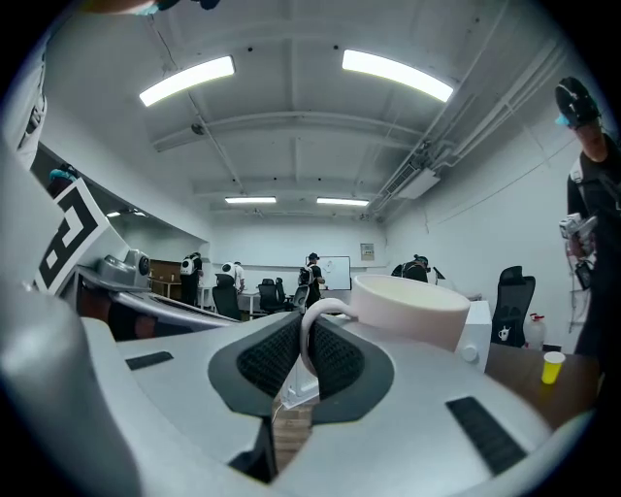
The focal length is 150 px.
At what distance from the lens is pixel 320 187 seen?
347.6cm

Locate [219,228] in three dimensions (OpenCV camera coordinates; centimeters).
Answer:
(-298.4, -56.5, 442.4)

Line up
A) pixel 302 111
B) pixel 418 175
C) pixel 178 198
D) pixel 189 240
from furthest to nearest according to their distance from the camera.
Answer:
pixel 189 240, pixel 178 198, pixel 418 175, pixel 302 111

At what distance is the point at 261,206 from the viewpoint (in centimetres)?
422.0

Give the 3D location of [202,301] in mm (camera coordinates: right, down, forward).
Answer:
(-3011, 1569, 3441)

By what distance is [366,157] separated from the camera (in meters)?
2.626

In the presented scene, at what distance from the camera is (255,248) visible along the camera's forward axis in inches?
171.21

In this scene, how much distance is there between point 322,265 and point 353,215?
1.898 meters

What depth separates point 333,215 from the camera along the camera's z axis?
14.313 ft

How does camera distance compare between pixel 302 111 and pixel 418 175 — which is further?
pixel 418 175

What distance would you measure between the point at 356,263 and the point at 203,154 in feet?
15.815

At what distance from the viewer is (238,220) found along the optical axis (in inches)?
176.94

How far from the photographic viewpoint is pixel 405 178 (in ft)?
7.767

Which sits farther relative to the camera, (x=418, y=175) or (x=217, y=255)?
(x=217, y=255)

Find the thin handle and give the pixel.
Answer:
[308,337]

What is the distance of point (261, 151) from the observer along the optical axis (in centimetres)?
255.0

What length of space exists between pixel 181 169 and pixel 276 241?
322.0cm

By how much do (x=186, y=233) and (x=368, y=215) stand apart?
5463 mm
